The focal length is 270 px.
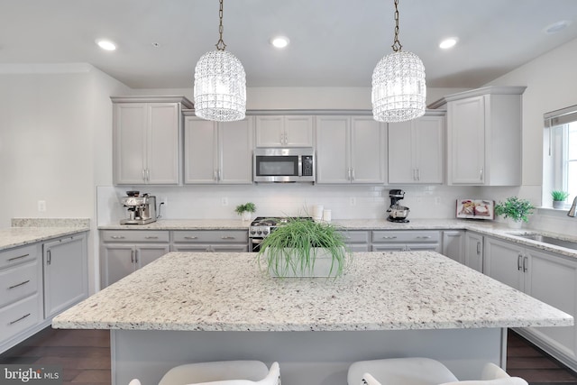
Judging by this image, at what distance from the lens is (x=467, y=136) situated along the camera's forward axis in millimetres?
3068

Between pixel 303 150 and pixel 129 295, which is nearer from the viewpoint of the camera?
pixel 129 295

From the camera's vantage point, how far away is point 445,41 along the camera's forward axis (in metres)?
2.42

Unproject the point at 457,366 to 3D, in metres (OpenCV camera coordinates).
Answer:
(0.70, 0.72, 1.10)

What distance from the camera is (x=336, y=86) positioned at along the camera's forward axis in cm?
352

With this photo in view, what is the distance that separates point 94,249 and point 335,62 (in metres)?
3.33

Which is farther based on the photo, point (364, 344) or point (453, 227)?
point (453, 227)

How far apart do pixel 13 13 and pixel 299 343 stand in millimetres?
3090

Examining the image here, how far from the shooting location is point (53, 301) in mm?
2504

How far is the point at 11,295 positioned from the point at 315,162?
9.95ft

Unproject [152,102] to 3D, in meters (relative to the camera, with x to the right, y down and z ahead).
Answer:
(-1.63, -1.08, 3.19)

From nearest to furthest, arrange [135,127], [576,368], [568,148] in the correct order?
[576,368], [568,148], [135,127]

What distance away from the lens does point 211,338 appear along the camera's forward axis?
107 centimetres

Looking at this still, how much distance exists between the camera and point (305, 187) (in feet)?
11.7

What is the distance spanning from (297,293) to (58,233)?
2626mm

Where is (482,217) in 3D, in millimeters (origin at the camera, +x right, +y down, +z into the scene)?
(2383, 310, 3258)

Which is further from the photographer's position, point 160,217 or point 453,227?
point 160,217

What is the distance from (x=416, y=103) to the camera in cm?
135

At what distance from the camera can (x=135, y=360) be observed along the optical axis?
3.51 ft

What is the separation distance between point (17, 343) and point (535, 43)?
17.5 feet

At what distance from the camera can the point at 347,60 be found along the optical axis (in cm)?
281

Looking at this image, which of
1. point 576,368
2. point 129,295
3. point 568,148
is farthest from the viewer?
point 568,148

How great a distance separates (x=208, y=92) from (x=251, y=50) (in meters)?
1.51
